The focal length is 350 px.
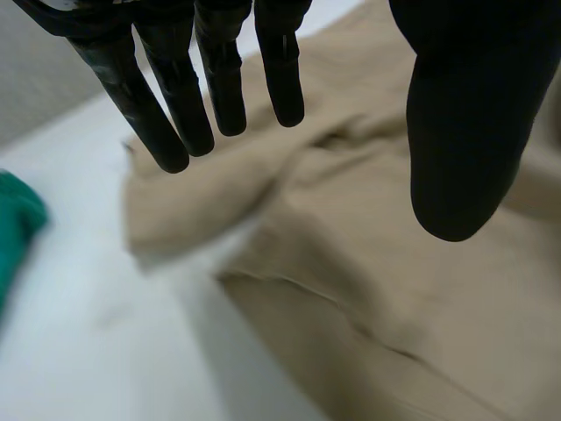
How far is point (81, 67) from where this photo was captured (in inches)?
24.79

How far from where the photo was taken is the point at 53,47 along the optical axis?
59.6 centimetres

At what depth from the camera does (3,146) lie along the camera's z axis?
24.59 inches

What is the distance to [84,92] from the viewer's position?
0.651 m

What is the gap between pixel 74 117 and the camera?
0.645 meters

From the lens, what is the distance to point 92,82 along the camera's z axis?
64.8 centimetres

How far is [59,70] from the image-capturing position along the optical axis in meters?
0.615

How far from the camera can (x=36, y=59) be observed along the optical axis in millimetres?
591
